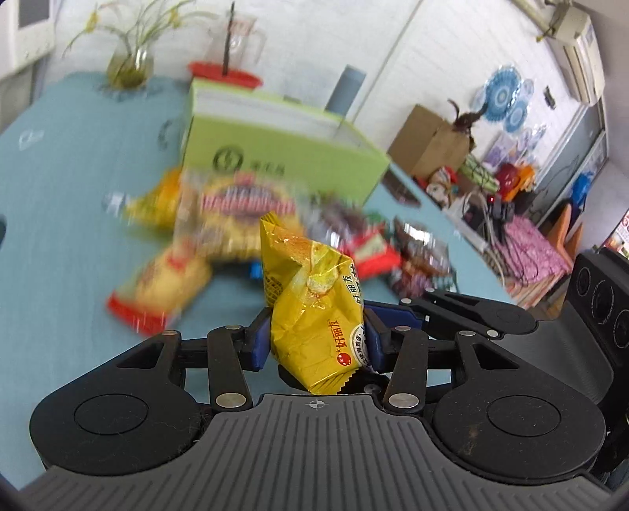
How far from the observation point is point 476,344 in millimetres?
86

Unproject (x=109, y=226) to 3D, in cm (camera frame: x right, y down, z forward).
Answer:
(-20.0, -1.8, 22.5)

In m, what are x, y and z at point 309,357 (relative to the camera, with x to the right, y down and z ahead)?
(-0.005, 0.046, 0.116)

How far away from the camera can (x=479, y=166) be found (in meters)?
1.176

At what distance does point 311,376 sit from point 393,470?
74mm

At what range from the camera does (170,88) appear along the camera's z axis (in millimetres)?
538

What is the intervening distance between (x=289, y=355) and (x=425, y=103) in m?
1.124

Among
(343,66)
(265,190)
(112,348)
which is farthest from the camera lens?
(343,66)

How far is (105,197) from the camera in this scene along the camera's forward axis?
0.804ft

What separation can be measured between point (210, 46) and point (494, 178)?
1632 millimetres

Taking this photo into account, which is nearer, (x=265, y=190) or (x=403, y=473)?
(x=403, y=473)

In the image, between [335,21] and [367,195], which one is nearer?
[367,195]

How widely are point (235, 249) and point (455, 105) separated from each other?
3.349 feet

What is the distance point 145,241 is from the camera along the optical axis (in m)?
0.235

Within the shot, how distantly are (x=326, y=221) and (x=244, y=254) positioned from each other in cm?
9.2

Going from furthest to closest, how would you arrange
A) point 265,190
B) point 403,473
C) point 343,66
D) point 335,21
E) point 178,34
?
point 343,66
point 335,21
point 178,34
point 265,190
point 403,473

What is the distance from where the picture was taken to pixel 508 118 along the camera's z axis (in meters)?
1.201

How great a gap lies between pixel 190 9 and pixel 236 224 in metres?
0.662

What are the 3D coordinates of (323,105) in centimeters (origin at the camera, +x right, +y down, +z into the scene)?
(0.7, -44.0, 84.6)

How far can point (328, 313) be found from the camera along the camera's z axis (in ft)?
0.422

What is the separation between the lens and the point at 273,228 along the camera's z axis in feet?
0.473

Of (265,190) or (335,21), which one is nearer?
(265,190)

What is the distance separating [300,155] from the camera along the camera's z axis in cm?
35.0
